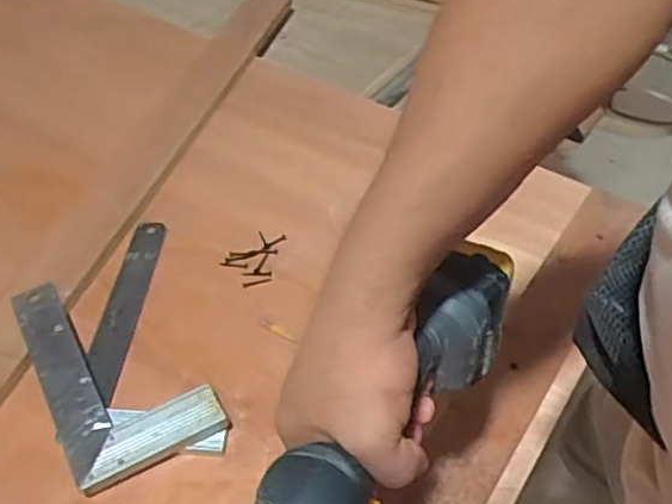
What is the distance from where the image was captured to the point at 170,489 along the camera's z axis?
0.65 m

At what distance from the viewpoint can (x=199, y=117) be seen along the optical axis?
102.5cm

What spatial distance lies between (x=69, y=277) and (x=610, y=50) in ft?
2.23

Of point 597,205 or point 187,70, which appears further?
point 187,70

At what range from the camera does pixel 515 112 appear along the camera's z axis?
31.8 cm

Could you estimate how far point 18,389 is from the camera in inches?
27.65

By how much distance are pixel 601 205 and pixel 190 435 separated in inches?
22.23

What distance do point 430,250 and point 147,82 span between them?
0.86 meters

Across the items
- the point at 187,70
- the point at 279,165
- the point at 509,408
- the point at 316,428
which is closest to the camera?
the point at 316,428

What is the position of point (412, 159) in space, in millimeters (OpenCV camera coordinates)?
(36, -44, 336)

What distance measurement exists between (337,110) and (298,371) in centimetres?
76.3

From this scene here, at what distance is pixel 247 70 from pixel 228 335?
499 mm

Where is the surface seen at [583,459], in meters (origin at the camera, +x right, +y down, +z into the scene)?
(0.249, 0.209, 0.721)

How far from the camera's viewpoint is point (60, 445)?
65.9cm

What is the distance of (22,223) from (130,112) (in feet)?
0.85

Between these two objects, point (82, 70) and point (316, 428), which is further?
point (82, 70)

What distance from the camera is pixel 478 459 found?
64.2 cm

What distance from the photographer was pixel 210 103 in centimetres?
105.0

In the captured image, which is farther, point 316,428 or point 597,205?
point 597,205

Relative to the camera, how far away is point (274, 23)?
1.24 metres

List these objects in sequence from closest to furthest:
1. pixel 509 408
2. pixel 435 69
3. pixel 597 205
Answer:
pixel 435 69 → pixel 509 408 → pixel 597 205

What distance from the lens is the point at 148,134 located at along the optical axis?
1.01m

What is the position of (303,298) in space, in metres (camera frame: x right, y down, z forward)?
(-0.036, 0.052, 0.797)
